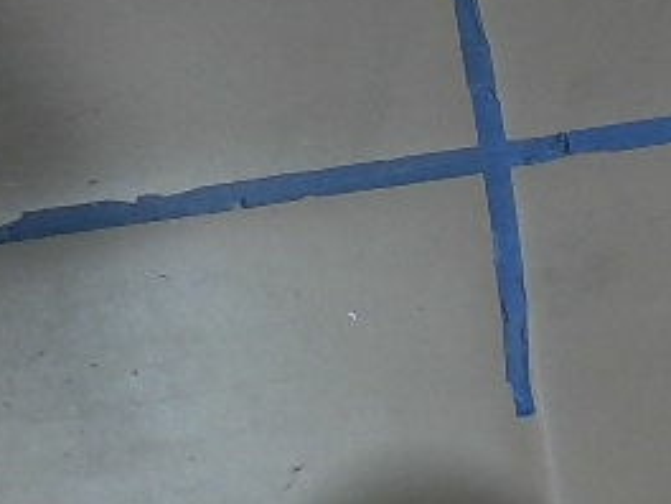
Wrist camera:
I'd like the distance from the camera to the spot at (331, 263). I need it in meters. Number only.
0.442

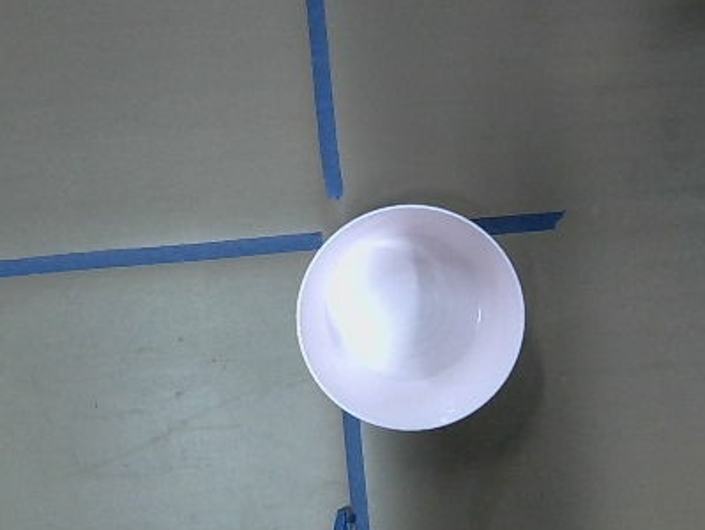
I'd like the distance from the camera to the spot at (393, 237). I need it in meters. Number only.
0.455

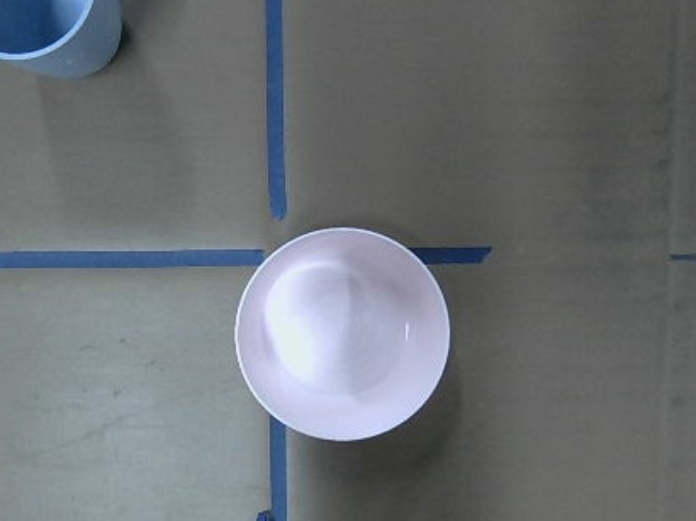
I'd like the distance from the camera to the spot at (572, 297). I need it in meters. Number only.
0.487

